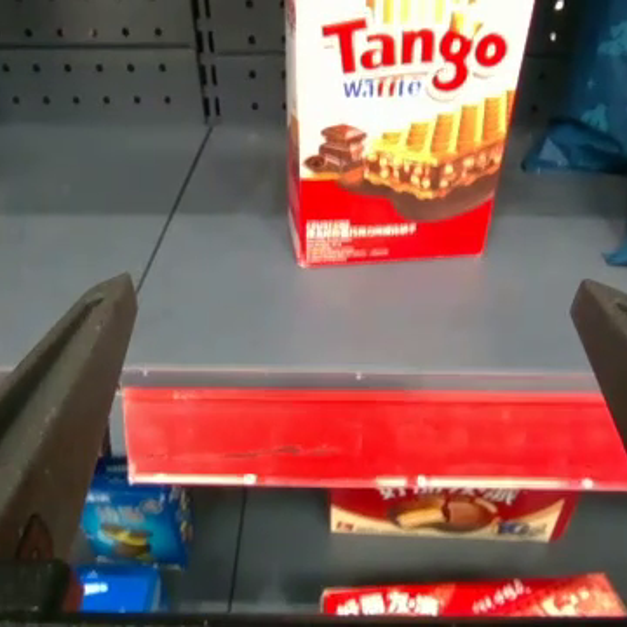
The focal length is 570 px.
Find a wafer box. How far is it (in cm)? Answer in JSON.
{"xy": [406, 121], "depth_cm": 28.9}
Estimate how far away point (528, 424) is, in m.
0.27
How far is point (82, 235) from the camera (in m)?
0.35
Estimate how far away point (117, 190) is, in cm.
39.0
